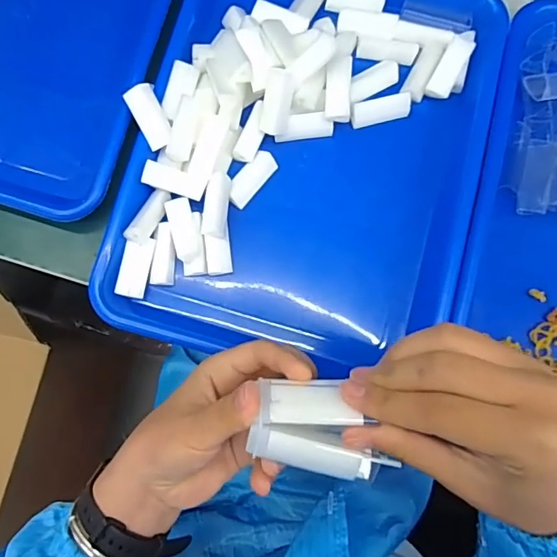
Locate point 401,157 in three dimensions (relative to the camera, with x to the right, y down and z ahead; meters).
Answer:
(0.092, -0.095, 0.388)

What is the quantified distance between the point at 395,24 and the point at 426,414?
31.4cm

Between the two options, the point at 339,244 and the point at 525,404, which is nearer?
the point at 525,404

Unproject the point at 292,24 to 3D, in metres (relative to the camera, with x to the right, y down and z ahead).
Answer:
(0.010, -0.201, 0.379)

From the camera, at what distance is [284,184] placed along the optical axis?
0.381m

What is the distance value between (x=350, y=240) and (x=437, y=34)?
6.91 inches

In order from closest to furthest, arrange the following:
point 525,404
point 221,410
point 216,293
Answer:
1. point 525,404
2. point 221,410
3. point 216,293

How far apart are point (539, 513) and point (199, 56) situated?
1.132 feet

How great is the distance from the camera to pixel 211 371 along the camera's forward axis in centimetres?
29.5

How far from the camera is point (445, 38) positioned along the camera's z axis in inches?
15.30

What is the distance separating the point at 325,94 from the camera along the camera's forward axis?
368 millimetres

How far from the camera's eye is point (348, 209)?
1.263ft

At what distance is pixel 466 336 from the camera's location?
0.777 feet

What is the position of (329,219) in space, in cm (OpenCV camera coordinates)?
(3.7, -4.7, 38.5)

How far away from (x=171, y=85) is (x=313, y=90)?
107 mm

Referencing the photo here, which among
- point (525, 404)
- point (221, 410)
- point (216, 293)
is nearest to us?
point (525, 404)

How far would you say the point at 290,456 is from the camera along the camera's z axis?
0.804ft

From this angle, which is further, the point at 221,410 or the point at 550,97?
the point at 550,97

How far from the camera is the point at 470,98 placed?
15.39 inches

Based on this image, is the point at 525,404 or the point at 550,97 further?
the point at 550,97

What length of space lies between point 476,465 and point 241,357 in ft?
0.417

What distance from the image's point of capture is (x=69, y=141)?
1.263 ft

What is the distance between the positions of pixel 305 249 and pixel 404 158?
104mm
